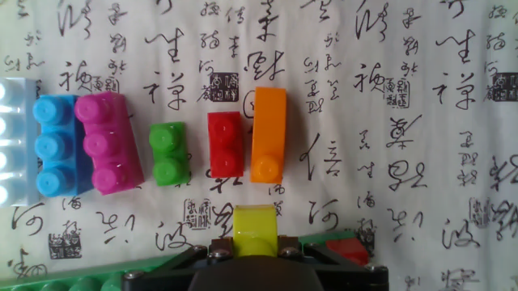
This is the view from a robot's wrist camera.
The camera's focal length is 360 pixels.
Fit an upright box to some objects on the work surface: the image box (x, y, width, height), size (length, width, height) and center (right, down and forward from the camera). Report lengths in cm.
magenta toy block: [74, 91, 70, 104], [8.9, 3.2, 5.5], [-13.7, -0.3, 34.7] cm
green toy block: [149, 122, 41, 64], [5.9, 3.0, 3.7], [-8.6, 0.7, 35.8] cm
orange toy block: [250, 87, 37, 97], [8.8, 3.1, 5.5], [0.9, -1.2, 35.2] cm

